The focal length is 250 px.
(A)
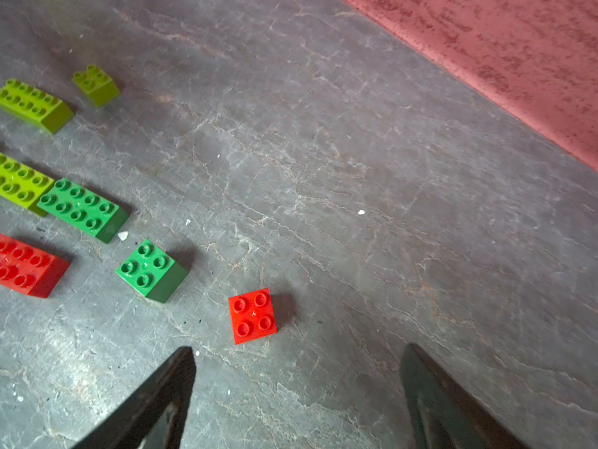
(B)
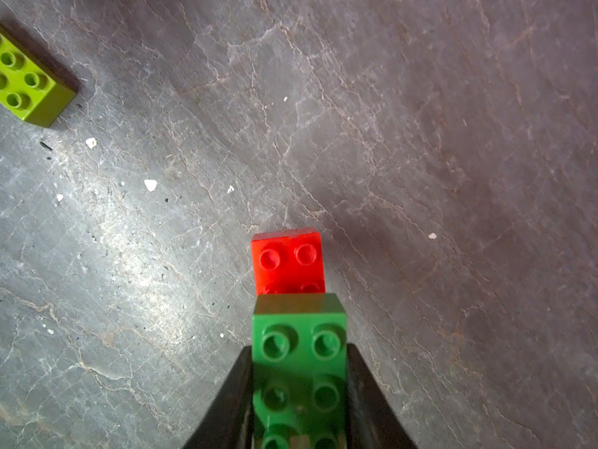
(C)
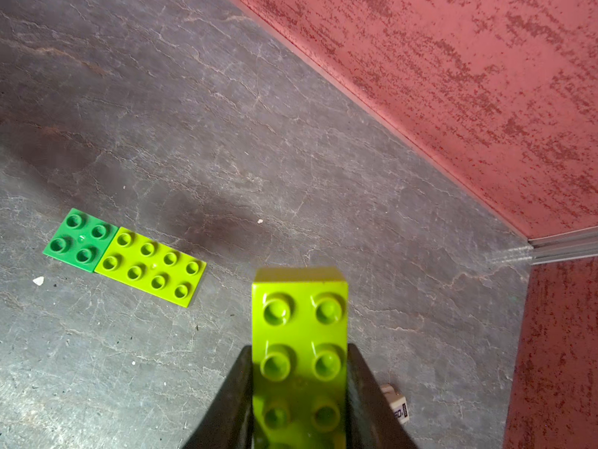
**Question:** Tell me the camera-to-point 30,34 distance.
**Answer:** About 31.8cm

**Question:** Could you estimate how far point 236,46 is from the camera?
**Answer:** About 41.3cm

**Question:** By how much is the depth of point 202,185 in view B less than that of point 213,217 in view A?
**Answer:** 6.0cm

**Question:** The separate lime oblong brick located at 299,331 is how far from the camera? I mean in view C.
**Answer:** About 8.0cm

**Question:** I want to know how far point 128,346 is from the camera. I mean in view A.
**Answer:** About 20.6cm

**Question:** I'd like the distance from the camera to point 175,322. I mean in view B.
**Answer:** About 20.3cm

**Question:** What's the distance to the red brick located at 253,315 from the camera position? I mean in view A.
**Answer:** About 19.0cm

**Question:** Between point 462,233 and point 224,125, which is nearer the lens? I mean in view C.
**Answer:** Point 224,125

